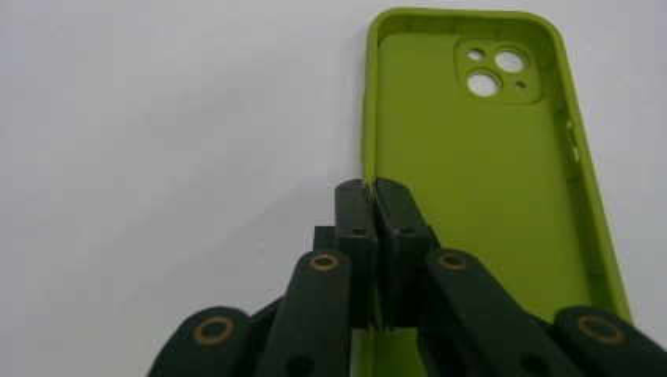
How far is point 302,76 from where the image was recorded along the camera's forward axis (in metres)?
0.140

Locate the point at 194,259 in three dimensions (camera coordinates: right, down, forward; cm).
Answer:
(-4.5, 2.4, 11.2)

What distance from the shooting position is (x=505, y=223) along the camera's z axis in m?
0.101

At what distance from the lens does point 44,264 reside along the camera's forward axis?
4.38 inches

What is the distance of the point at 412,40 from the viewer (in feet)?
0.445

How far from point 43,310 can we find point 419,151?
12.9 cm

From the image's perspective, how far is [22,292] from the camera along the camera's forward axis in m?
0.108

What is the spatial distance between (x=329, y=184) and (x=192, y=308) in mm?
60

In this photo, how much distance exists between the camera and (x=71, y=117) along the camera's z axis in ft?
0.440

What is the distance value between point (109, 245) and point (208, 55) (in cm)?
8.5

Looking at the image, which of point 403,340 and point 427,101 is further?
point 427,101

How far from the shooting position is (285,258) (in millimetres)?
111

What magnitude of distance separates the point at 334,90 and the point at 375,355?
0.319 feet

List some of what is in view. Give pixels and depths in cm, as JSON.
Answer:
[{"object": "green case", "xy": [480, 172], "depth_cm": 10.7}]

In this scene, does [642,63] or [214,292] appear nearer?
[214,292]

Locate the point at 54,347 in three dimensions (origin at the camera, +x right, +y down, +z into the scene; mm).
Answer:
(-84, 48, 102)

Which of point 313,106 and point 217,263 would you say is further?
point 313,106

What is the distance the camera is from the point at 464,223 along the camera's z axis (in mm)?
101
